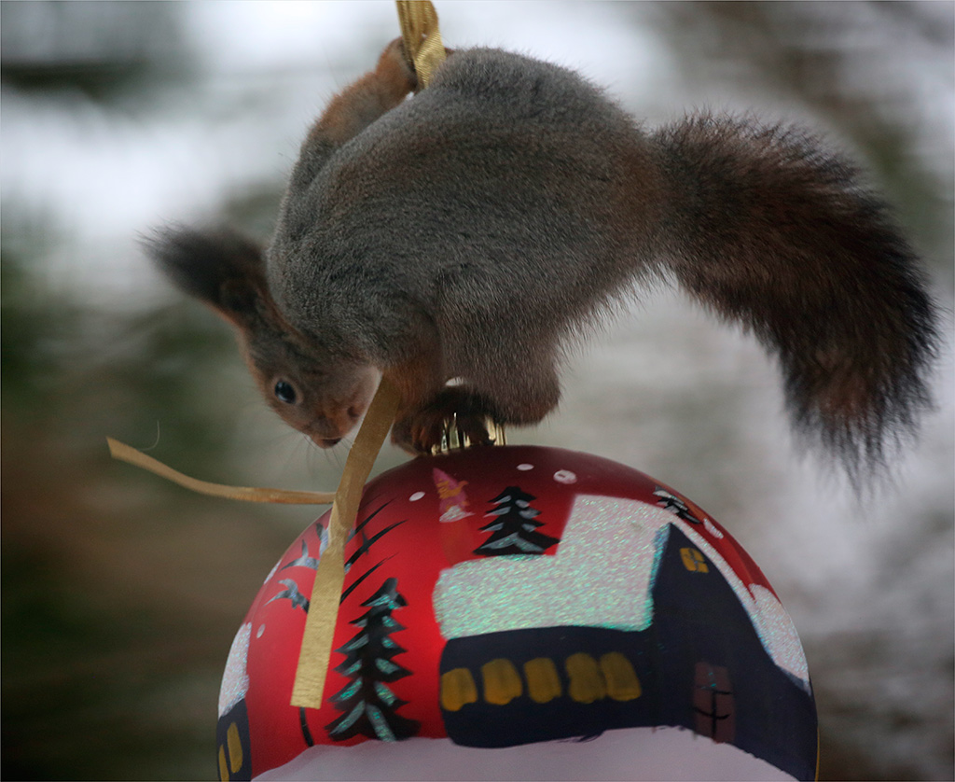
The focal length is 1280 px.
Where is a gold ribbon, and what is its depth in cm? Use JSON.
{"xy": [334, 549], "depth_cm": 38.6}
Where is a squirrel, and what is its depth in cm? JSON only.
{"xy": [555, 258], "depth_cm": 39.4}
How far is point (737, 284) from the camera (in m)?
0.427
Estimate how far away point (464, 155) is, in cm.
39.3
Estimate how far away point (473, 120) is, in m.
0.397
